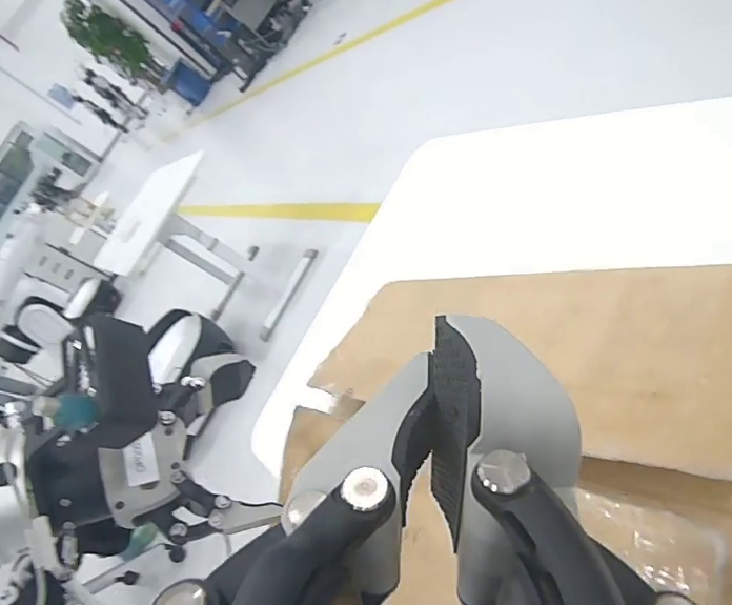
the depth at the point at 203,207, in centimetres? 414.1
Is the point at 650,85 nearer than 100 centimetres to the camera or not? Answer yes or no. no
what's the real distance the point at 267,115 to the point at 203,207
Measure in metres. 0.865
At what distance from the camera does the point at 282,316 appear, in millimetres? 2340
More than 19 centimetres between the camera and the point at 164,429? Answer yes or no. yes
